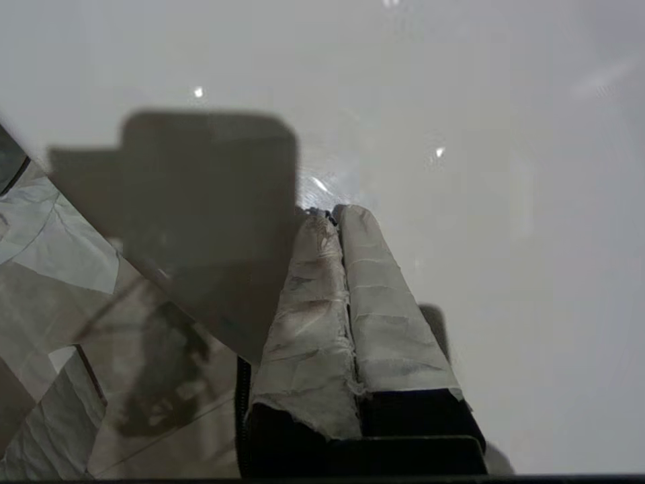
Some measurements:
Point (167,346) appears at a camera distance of 24.7 in.
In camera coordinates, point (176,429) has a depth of 25.2 in.
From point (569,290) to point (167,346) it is 21.8 in.
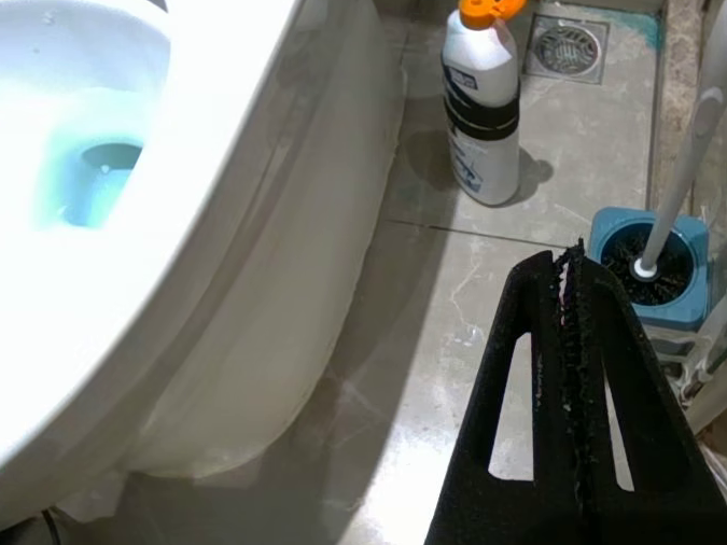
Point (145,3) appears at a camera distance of 19.7 in.
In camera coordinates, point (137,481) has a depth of 27.4 in.
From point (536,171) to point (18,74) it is 19.3 in.
